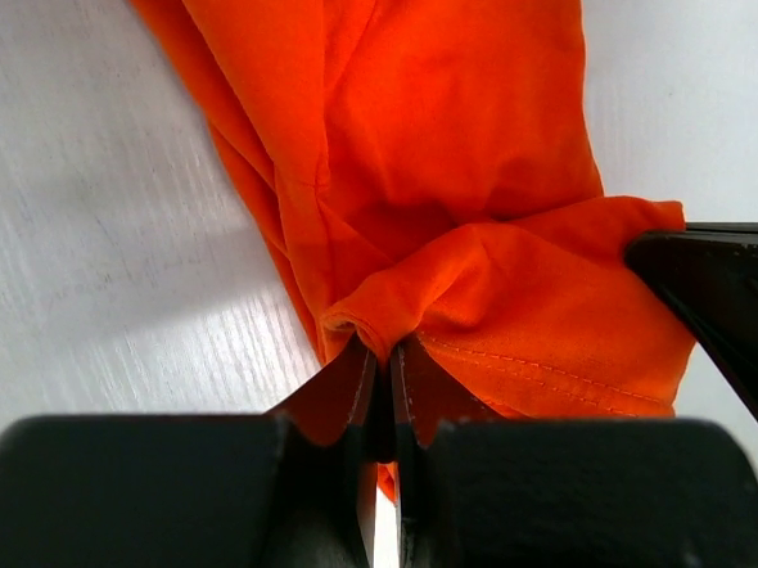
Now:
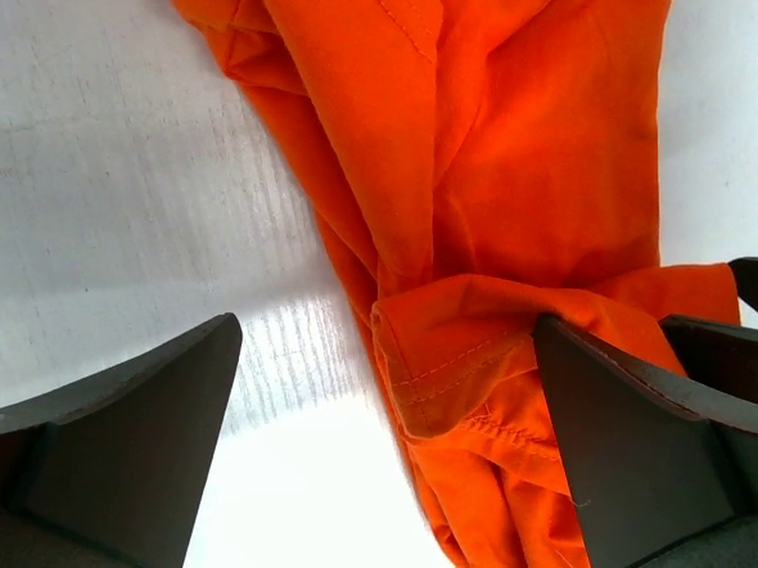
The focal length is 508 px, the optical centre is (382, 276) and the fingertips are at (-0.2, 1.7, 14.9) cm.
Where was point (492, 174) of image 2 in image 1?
[396, 77]
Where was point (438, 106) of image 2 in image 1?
out of view
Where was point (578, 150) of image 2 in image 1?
[493, 54]
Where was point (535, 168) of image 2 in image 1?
[444, 72]
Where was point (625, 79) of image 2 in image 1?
out of view
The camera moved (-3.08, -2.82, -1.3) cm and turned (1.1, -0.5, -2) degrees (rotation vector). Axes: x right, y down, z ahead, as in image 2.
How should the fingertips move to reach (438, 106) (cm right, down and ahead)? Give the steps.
Same point in image 1: out of view, so can't triangulate
Depth by eye ≈ 14.8 cm
Right of the camera = (x - centre x) * depth / focal length = (438 - 382) * 14.8 / 508 = 1.6 cm
Down from the camera = (y - centre y) * depth / focal length = (106 - 276) * 14.8 / 508 = -5.0 cm
From the fingertips = (right, down, depth) - fingertips = (1.6, -5.0, 14.8) - (-0.2, 1.7, 14.9) = (1.8, -6.7, -0.1) cm
Between the fingers? no
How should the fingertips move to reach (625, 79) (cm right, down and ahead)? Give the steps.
Same point in image 1: out of view, so can't triangulate
Depth by eye ≈ 17.5 cm
Right of the camera ≈ 8.6 cm
Down from the camera ≈ -7.0 cm
From the fingertips = (right, down, depth) - fingertips = (8.6, -7.0, 17.5) - (-0.2, 1.7, 14.9) = (8.8, -8.7, 2.6) cm
Between the fingers? no
